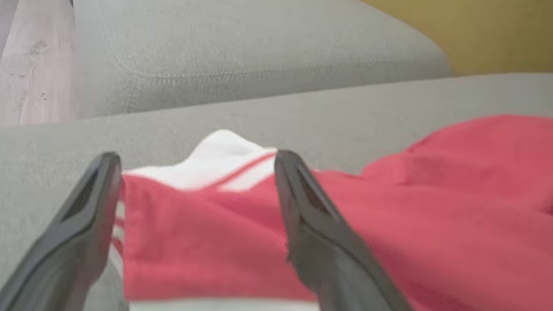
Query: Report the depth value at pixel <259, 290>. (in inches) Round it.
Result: 6in
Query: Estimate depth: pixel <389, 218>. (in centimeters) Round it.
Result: 17cm
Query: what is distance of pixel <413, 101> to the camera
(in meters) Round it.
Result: 0.40m
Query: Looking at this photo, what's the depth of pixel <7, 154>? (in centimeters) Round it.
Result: 25cm
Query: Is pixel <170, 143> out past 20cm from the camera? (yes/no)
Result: Yes
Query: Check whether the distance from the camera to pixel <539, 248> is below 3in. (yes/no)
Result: No
